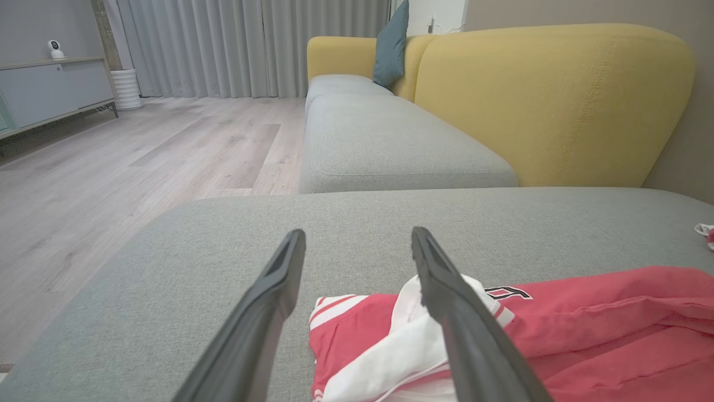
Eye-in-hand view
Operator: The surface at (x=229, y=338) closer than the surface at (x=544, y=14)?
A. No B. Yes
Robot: B. Yes
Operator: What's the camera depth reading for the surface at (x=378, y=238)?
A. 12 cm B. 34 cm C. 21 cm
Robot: B. 34 cm
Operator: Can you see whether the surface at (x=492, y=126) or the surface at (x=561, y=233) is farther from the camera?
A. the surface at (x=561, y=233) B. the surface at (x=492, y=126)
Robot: B. the surface at (x=492, y=126)
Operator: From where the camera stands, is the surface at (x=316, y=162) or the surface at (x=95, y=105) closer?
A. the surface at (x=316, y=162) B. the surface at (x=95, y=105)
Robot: A. the surface at (x=316, y=162)
